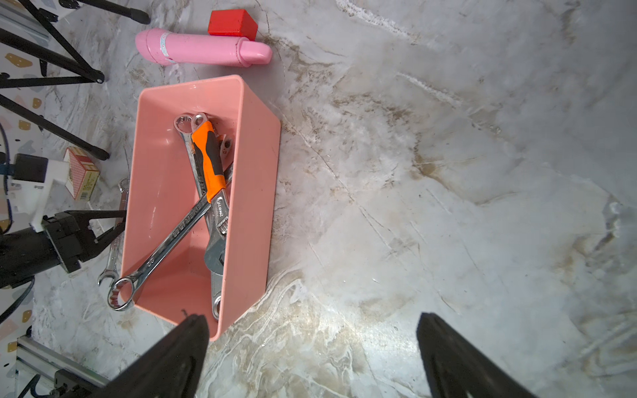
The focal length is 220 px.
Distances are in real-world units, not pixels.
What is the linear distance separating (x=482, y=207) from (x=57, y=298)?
787mm

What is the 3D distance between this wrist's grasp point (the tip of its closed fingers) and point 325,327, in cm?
17.9

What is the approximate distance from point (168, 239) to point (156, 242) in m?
0.043

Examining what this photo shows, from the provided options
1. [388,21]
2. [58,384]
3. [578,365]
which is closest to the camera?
[578,365]

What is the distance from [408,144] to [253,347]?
0.295 m

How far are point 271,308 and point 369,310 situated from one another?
0.121 m

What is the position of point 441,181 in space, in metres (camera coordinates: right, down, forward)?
(0.122, -0.014, 0.214)

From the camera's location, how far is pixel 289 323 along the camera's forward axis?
0.883ft

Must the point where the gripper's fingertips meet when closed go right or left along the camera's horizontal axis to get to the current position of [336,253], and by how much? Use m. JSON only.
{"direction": "right", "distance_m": 0.025}

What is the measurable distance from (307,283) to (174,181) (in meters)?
0.219

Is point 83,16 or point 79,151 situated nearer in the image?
point 79,151

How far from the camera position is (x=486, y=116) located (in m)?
0.203

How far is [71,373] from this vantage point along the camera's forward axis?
1.439ft

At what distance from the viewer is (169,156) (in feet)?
0.970

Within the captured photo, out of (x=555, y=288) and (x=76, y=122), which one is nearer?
(x=555, y=288)

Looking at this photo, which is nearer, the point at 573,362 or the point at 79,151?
the point at 573,362

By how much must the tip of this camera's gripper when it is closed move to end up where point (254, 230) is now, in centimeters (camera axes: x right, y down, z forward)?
(-6.5, -1.8, 14.8)

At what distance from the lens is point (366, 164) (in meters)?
0.243

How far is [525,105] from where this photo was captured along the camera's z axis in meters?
0.192

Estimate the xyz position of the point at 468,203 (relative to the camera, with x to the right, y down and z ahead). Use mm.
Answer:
(143, 5, 205)

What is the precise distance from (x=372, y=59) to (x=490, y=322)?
0.264 metres

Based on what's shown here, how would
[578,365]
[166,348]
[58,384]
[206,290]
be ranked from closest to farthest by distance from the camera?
[166,348]
[578,365]
[206,290]
[58,384]

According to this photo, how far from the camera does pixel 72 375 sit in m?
0.435

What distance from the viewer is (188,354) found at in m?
0.082

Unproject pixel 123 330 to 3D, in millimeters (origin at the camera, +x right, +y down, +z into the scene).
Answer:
(-333, 218, 391)

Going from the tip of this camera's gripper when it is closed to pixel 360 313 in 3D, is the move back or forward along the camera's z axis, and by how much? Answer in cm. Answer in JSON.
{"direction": "forward", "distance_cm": 14.3}

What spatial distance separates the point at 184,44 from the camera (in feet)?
1.012
